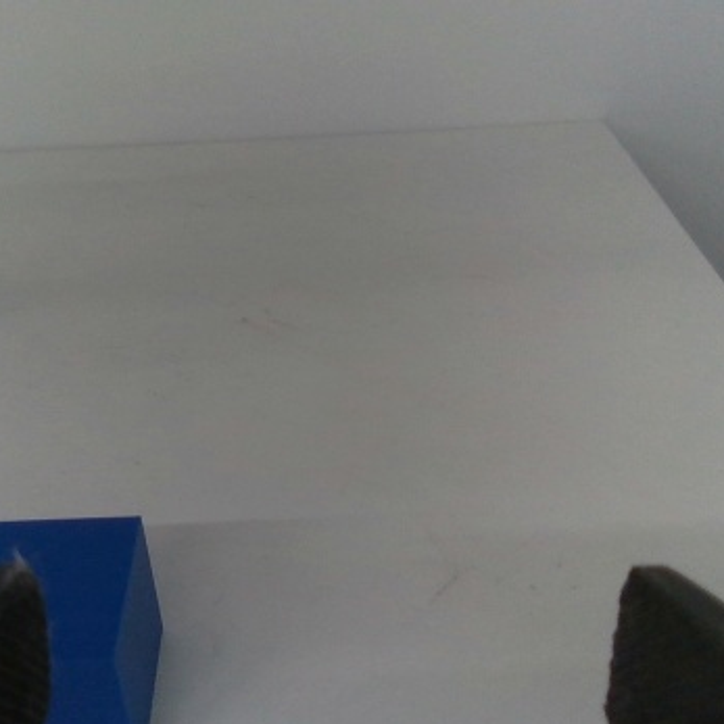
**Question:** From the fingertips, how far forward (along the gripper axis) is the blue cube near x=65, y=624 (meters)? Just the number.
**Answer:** 0.111

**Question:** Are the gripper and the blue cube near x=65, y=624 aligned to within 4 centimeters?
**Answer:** No.

